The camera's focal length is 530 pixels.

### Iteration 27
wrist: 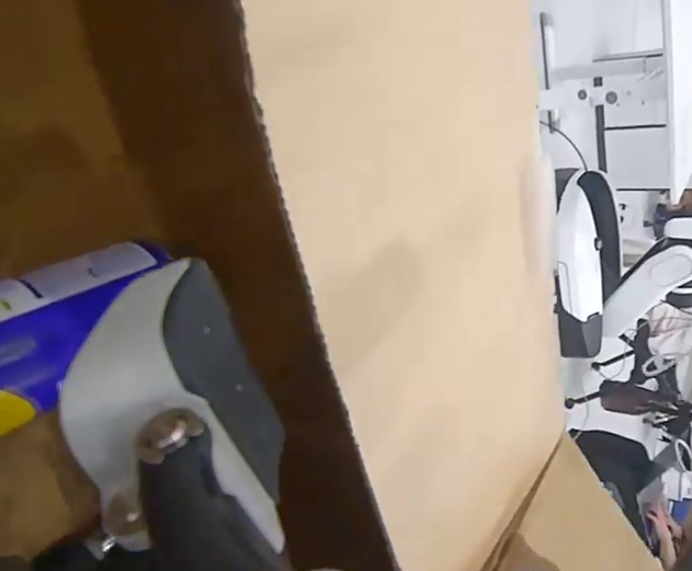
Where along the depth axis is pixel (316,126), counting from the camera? 10.5 cm
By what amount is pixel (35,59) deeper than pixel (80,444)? 12.1 cm
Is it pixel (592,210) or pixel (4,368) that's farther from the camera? pixel (592,210)
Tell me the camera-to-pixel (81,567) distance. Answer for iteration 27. 22.6 cm

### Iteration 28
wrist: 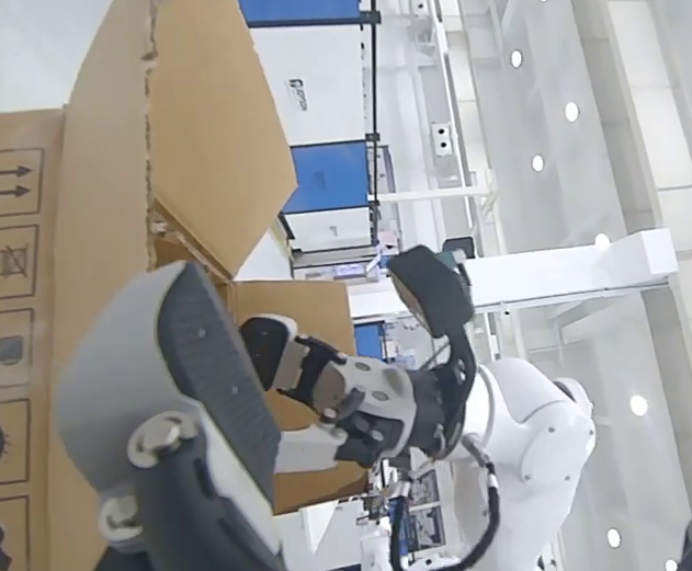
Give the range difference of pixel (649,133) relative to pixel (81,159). 396.8 cm
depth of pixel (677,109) 425.2 cm
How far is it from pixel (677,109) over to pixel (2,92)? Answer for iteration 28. 484.9 cm
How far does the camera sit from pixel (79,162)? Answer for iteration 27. 22.5 cm
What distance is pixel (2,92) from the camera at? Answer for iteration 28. 169.2 cm
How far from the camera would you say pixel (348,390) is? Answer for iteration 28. 34.8 cm
